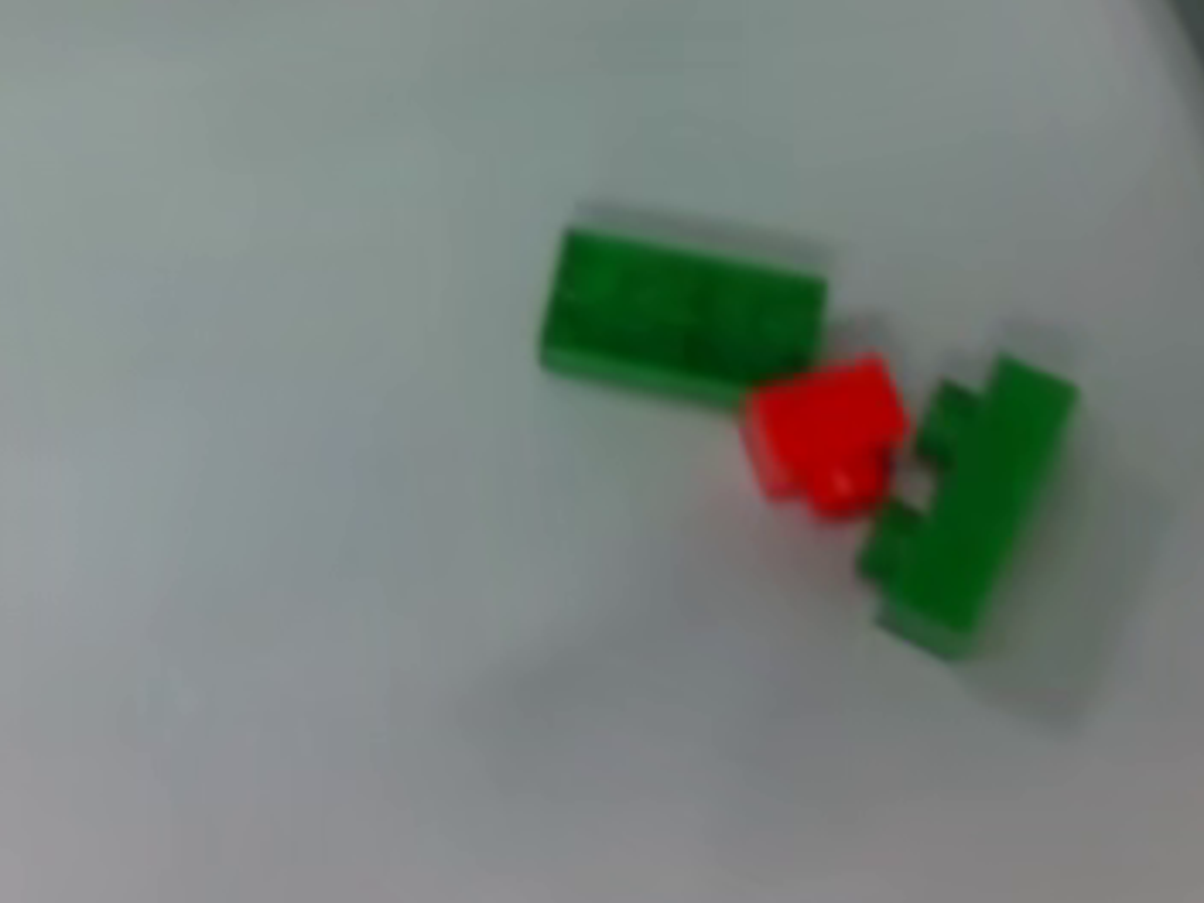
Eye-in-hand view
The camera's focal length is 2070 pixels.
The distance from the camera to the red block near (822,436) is 23 centimetres.
